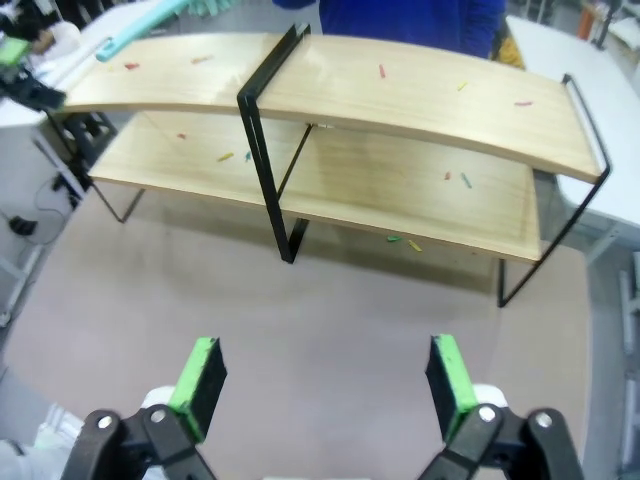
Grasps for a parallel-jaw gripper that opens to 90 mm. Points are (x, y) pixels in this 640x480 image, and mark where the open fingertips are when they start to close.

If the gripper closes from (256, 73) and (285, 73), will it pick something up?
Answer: Yes

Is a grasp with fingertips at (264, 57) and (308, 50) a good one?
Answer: Yes

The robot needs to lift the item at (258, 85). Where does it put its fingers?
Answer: [[256, 64], [298, 65]]

